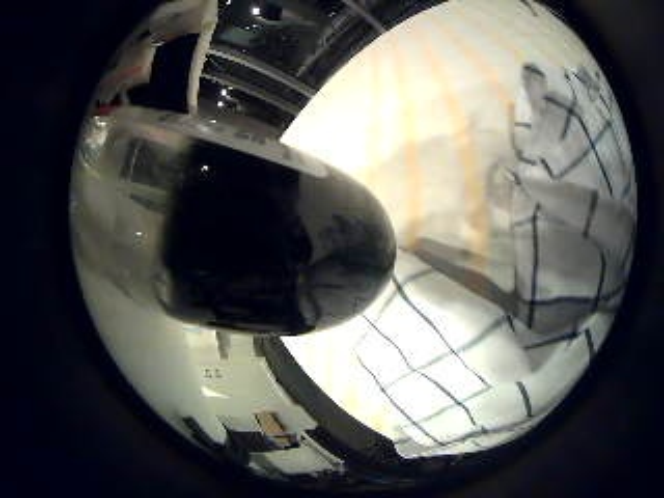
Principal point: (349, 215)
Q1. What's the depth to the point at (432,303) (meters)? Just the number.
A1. 0.088

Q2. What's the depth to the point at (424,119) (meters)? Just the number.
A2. 0.186

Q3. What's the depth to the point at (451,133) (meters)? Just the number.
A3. 0.154

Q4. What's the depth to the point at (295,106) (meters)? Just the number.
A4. 1.876

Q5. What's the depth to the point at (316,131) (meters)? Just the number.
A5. 0.485

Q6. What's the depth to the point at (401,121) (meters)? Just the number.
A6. 0.217

